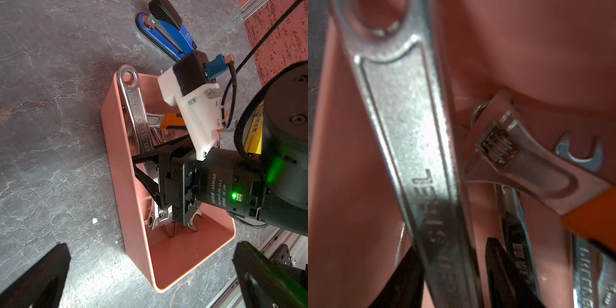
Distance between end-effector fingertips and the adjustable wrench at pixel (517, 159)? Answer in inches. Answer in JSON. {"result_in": 2.2}
